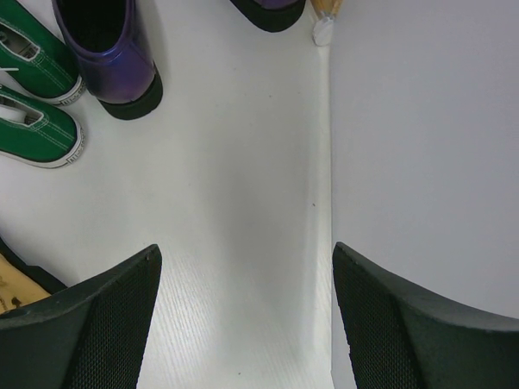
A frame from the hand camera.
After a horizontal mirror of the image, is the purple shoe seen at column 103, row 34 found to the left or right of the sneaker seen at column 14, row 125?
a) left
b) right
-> a
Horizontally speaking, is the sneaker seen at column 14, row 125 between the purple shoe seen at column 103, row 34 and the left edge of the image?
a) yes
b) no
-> a
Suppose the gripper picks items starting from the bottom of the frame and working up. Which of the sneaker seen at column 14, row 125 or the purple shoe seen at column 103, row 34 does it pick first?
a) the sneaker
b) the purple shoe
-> a
